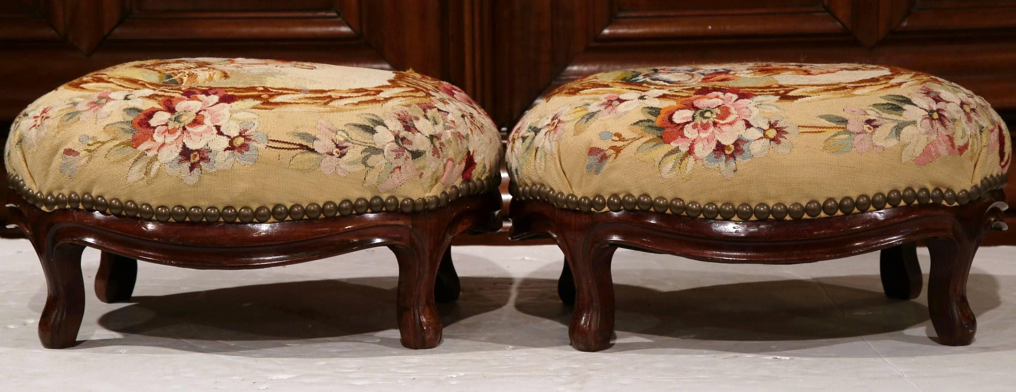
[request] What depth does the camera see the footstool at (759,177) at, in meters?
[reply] Close to 1.031 meters.
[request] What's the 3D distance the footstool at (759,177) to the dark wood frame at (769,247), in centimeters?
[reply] Straight line: 5.8 centimeters.
